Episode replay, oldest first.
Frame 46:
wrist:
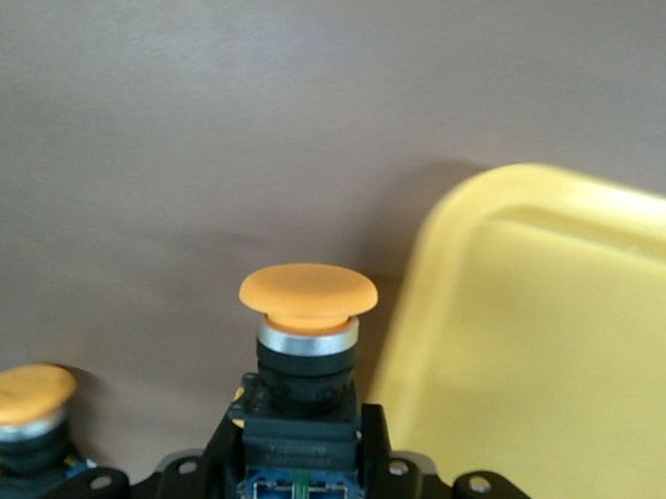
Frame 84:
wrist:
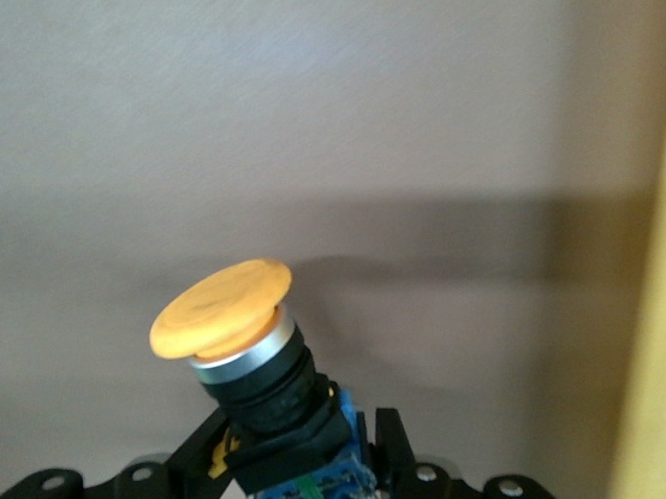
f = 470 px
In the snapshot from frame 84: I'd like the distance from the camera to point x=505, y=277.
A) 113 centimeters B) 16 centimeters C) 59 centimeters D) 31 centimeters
B
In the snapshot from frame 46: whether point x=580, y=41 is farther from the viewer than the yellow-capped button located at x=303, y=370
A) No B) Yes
B
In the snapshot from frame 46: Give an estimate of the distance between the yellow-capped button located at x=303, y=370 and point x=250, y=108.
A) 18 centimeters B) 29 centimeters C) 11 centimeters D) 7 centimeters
C
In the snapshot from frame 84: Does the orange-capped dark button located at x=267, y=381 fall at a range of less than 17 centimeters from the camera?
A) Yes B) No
A
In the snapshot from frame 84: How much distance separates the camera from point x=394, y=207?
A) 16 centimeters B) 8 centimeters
A
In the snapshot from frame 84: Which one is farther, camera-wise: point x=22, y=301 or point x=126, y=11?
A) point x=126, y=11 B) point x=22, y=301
B
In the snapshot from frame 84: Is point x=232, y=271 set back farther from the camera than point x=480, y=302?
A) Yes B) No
B
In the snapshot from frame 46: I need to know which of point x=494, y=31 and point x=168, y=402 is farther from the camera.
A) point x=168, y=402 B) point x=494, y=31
A
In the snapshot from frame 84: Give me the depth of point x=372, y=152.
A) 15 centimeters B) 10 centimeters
A
